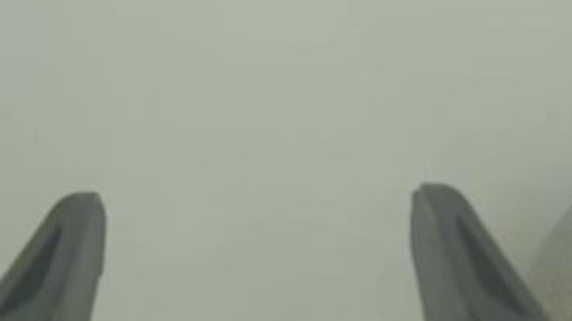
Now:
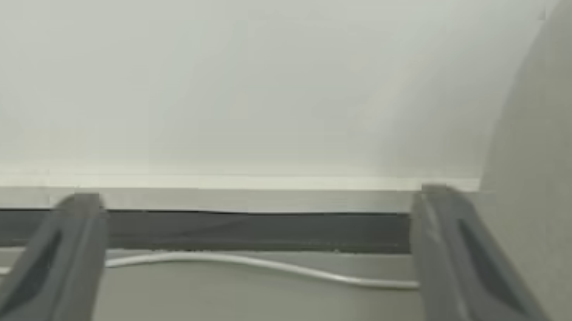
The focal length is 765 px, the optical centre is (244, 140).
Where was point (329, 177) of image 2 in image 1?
out of view
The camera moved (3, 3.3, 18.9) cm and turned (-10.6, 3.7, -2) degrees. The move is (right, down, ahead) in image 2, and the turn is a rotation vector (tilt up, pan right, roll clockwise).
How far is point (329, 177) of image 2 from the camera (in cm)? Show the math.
Match in image 1: out of view, so can't triangulate
Estimated depth ≈ 59.7 cm
